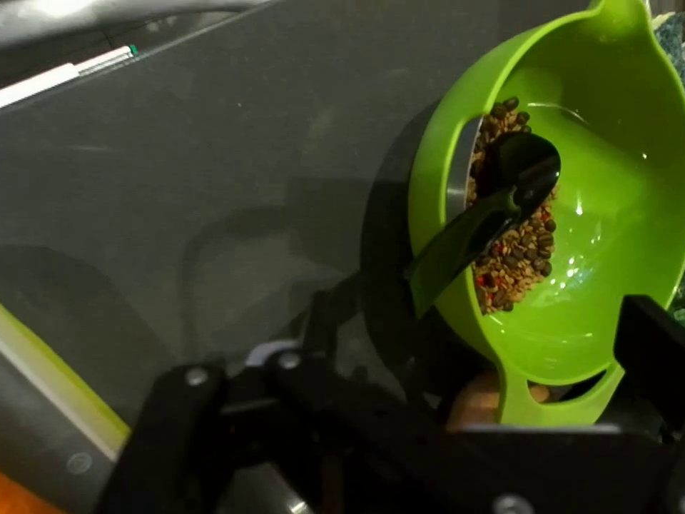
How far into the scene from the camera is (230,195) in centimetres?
26.1

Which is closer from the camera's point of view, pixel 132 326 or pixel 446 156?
pixel 446 156

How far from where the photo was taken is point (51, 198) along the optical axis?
22.7 centimetres

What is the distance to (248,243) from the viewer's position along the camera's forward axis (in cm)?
26.9

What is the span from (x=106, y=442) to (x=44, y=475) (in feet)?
0.253

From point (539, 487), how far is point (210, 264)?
210 mm

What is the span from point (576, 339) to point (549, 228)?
7.8 centimetres

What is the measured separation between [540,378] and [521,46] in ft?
0.536

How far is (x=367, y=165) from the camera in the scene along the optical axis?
295mm

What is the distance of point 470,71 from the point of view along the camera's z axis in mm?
249

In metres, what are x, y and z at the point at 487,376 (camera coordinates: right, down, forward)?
(0.093, 0.077, 0.329)

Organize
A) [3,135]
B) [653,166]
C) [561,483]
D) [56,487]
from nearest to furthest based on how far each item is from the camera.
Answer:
1. [561,483]
2. [3,135]
3. [56,487]
4. [653,166]

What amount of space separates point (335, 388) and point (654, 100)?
0.920ft

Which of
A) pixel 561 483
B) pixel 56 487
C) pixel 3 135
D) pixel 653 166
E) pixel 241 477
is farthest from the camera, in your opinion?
pixel 653 166

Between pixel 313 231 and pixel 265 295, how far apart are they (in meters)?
0.043

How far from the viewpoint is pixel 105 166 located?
0.234 meters

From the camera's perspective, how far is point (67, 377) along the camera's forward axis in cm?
18.5

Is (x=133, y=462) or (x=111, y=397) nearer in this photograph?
(x=133, y=462)

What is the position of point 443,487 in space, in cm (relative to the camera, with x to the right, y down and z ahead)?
(1.4, 3.2, 7.1)

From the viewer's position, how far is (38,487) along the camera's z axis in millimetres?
241

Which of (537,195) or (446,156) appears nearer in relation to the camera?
(446,156)

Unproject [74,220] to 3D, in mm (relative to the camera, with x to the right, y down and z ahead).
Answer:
(-113, -15, 232)

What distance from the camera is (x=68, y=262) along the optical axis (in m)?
0.233
